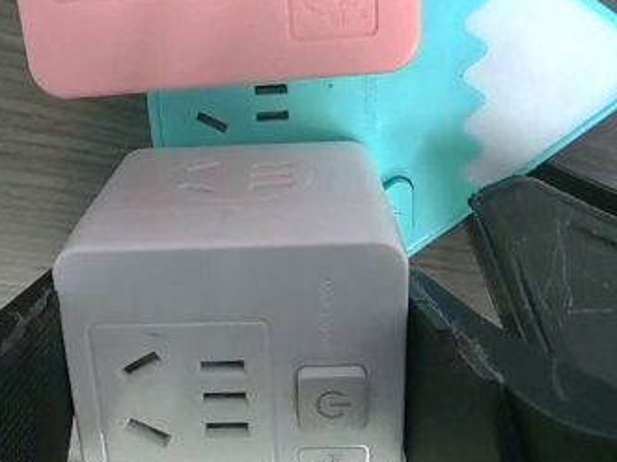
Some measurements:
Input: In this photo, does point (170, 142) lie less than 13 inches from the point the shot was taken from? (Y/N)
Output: Y
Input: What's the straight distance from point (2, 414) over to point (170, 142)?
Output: About 3.4 inches apart.
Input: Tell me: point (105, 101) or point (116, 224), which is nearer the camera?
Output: It looks like point (116, 224) is nearer.
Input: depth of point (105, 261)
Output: I'd say 4.6 inches.
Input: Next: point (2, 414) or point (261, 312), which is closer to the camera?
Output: That's point (2, 414).
